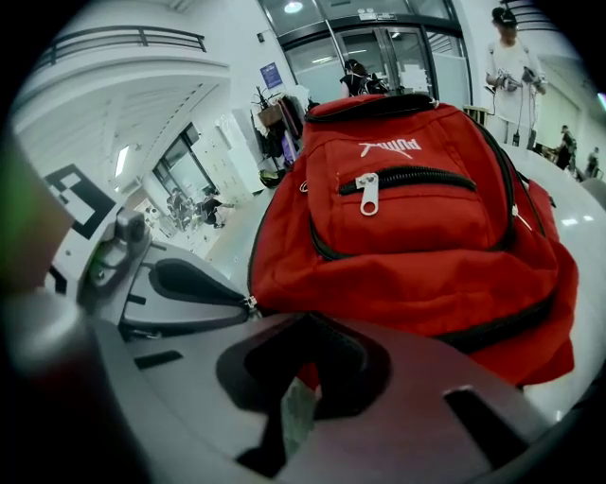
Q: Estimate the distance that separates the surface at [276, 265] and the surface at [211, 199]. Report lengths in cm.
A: approximately 343.4 cm
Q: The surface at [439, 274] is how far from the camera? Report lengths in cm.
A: approximately 6.6 cm
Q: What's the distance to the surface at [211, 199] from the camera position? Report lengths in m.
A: approximately 2.701 m
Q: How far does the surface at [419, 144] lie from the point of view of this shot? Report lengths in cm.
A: approximately 12.3 cm
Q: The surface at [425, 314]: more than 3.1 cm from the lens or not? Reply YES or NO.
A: YES
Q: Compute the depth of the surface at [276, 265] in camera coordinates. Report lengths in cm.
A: approximately 13.4 cm
